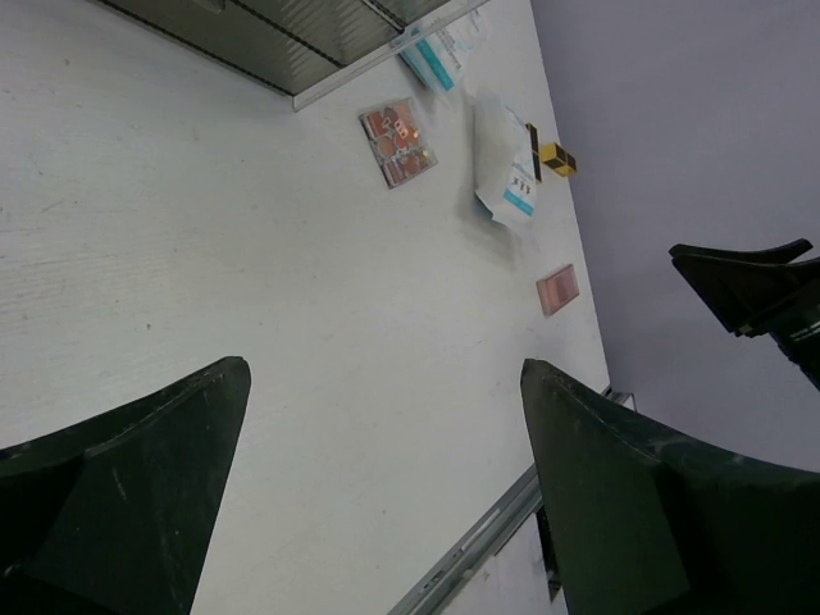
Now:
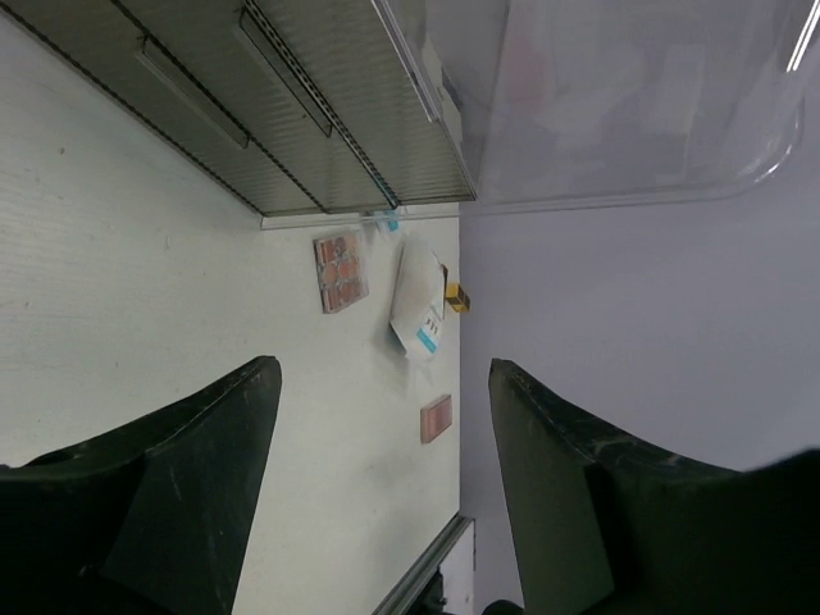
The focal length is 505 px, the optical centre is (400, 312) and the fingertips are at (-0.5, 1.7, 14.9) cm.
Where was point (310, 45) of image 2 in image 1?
out of view
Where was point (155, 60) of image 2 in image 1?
out of view
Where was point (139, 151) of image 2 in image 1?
[139, 51]
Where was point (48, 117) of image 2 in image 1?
[42, 31]
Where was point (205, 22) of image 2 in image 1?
out of view
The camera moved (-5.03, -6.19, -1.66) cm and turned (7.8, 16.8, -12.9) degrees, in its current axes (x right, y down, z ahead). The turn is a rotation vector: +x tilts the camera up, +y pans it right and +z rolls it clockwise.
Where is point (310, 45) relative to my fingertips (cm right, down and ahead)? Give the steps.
In image 1: out of view, so can't triangulate
Depth by eye ~ 19.6 cm
Right of the camera = (x - centre x) * depth / focal length = (310 - 400) * 19.6 / 505 = -3.5 cm
Down from the camera = (y - centre y) * depth / focal length = (45 - 312) * 19.6 / 505 = -10.4 cm
Offset = (right, down, depth) - fingertips = (-3.5, -10.4, 19.6) - (-0.5, 1.7, 14.9) = (-3.0, -12.1, 4.7) cm
Would closing now pinch that exact spot? no
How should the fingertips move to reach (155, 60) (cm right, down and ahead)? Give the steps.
In image 1: out of view, so can't triangulate
Depth by eye ~ 21.4 cm
Right of the camera ~ -10.5 cm
Down from the camera ~ -10.8 cm
Offset = (right, down, depth) - fingertips = (-10.5, -10.8, 21.4) - (-0.5, 1.7, 14.9) = (-10.0, -12.5, 6.5) cm
Would closing now pinch that exact spot? no
